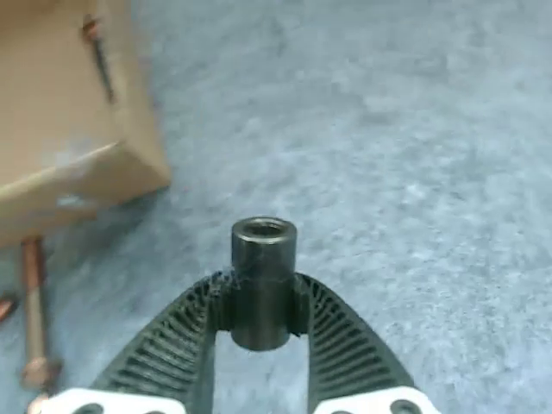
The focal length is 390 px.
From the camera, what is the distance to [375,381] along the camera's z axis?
0.266 feet

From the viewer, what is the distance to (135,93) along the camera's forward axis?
19.9 cm

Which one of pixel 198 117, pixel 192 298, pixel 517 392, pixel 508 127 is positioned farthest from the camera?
pixel 198 117

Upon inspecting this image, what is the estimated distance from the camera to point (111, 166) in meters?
0.178

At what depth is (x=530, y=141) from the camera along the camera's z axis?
17.8cm

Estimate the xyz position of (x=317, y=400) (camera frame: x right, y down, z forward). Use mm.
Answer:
(6, 38, 78)

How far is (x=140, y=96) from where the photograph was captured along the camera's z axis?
0.673ft

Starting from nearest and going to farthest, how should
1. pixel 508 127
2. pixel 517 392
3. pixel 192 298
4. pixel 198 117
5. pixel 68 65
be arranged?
pixel 192 298
pixel 517 392
pixel 508 127
pixel 198 117
pixel 68 65

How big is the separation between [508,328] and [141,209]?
18.2 cm

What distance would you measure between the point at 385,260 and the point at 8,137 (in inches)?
9.05

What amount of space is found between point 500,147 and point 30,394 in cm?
26.1

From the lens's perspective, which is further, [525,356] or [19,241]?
[19,241]

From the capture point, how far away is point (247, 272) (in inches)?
4.20

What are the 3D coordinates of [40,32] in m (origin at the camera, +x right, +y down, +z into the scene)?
(-0.156, -0.112, 0.247)

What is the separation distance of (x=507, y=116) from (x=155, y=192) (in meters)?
0.179

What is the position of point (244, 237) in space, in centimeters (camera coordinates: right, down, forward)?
(-1.1, 0.8, 10.5)

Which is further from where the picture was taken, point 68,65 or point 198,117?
point 68,65

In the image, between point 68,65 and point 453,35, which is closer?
point 453,35

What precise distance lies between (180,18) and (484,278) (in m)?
0.214

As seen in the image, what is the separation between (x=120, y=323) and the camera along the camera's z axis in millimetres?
196

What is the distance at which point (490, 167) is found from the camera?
0.586 ft

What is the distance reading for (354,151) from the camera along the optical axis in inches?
7.57

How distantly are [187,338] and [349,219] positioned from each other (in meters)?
0.110
